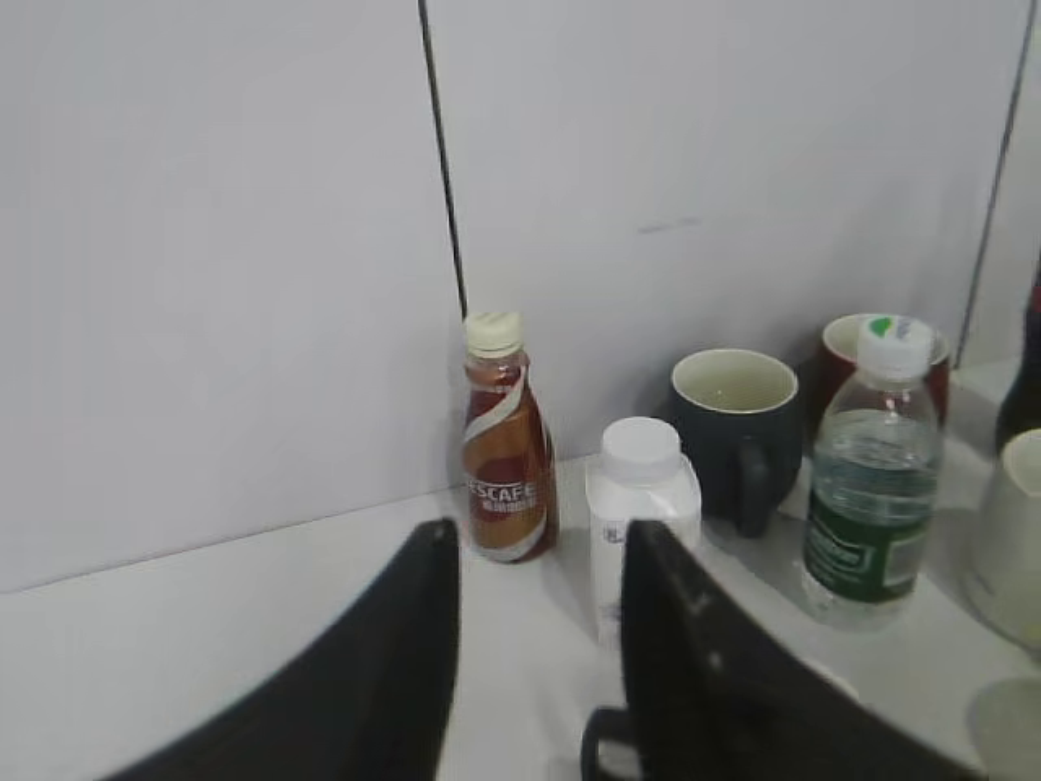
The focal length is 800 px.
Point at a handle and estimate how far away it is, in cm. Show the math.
Position in the image: (753, 480)
Opposite edges: (754, 536), (757, 443)
Span in the image = sqrt((757 - 754)^2 + (536 - 443)^2) = 93 px
Physical span ≈ 5.5 cm
Depth = focal length * physical span / span in the image = 800 * 5.5 / 93 = 47.3 cm
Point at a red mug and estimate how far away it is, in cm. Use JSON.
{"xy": [836, 353], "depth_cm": 53.2}
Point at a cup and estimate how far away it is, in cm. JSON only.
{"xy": [736, 397], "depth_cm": 53.9}
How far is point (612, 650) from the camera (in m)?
0.437
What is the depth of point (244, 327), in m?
0.477
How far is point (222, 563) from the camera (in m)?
0.520
